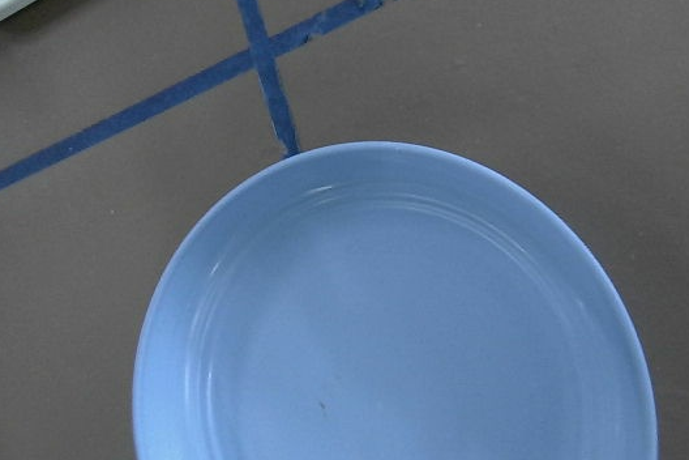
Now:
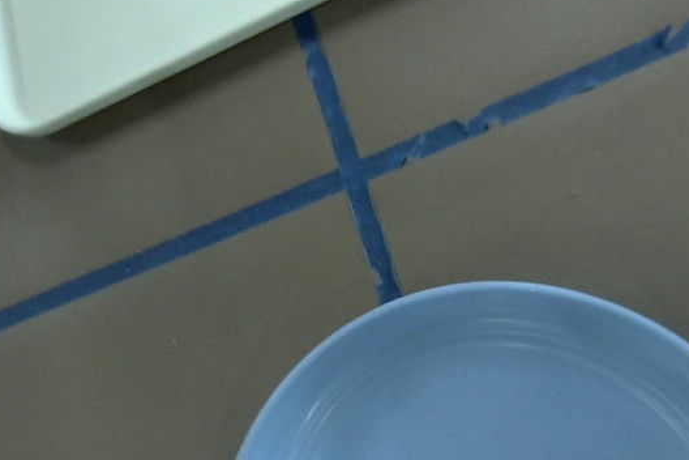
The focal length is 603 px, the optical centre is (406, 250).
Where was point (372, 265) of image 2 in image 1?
[279, 137]
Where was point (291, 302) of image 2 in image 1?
[210, 173]
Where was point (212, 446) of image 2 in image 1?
[146, 301]
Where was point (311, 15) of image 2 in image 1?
out of view
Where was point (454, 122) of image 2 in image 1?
out of view
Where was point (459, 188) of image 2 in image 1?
[356, 62]
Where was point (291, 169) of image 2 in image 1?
[208, 49]
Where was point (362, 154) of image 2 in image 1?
[270, 33]
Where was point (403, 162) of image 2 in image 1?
[307, 39]
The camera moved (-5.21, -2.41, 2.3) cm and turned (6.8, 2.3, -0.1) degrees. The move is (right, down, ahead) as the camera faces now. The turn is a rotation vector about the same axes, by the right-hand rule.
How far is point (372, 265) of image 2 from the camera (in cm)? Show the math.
Same point in image 1: (279, 137)
Lens distortion: small
Without the rotation = (279, 137) rotated by (-6.8, -2.3, 0.1) degrees = (256, 209)
Disparity in x = 256 - 372 = -116 px
Pixels from centre = 256 - 406 = -150 px
Depth = (focal length · move right - pixels from centre · move ahead) / disparity = (603 · (-5.21) - (-150) · 2.3) / (-116) = (-3141.63 - (-345)) / (-116) = -2796.63 / (-116) = 24.1 cm
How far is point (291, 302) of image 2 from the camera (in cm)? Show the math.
Same point in image 1: (210, 173)
Lens distortion: small
Without the rotation = (210, 173) rotated by (-6.8, -2.3, 0.1) degrees = (185, 244)
Disparity in x = 185 - 291 = -106 px
Pixels from centre = 185 - 406 = -221 px
Depth = (focal length · move right - pixels from centre · move ahead) / disparity = (603 · (-5.21) - (-221) · 2.3) / (-106) = (-3141.63 - (-508.3)) / (-106) = -2633.33 / (-106) = 24.8 cm
